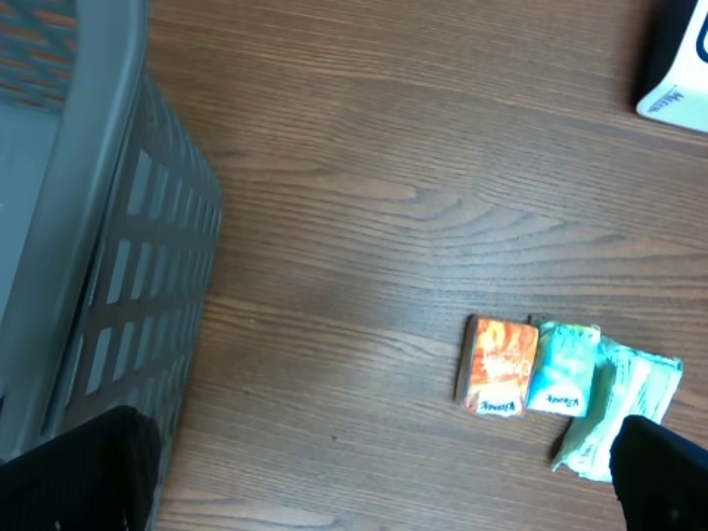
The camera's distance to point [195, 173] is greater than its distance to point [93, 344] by 3.9 inches.
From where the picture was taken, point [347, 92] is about 16.1 inches away.
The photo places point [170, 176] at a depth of 9.2 inches.
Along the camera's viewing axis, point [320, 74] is 16.1 inches out.
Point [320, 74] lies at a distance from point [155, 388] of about 11.0 inches.
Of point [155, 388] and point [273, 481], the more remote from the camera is point [273, 481].
